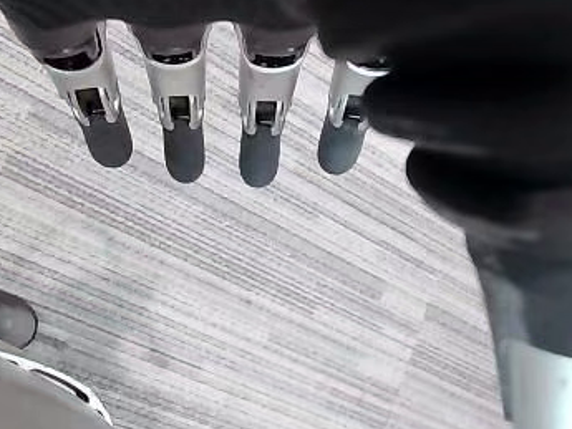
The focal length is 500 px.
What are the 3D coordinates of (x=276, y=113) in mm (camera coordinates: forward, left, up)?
(170, 4, 32)

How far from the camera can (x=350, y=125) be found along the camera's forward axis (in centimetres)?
16.4

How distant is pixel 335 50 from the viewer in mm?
80

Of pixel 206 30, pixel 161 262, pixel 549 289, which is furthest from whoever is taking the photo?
pixel 161 262

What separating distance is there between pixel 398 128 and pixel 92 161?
0.529 metres

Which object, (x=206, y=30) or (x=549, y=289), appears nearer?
(x=549, y=289)

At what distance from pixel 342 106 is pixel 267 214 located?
48.8 centimetres

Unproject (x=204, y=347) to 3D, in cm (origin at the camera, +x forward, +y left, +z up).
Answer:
(58.4, 9.7, -15.9)

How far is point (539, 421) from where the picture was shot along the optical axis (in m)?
0.079

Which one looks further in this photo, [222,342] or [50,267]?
[222,342]

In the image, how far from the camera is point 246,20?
0.321ft

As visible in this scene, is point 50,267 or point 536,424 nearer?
point 536,424

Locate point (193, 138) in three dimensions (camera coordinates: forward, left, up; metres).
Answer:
(0.176, 0.032, 0.025)

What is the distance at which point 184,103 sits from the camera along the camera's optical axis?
16.0 centimetres

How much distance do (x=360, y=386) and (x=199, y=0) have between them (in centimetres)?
65.2

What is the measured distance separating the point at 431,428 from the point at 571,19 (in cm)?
76.0

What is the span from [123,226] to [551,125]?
544 mm

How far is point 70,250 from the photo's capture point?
0.530m

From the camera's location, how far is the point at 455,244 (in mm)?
768

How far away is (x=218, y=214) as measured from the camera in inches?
24.05

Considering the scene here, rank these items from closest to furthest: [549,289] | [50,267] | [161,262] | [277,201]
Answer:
[549,289], [50,267], [161,262], [277,201]

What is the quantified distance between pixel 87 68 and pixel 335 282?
1.861 feet

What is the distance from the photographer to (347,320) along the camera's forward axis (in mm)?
675
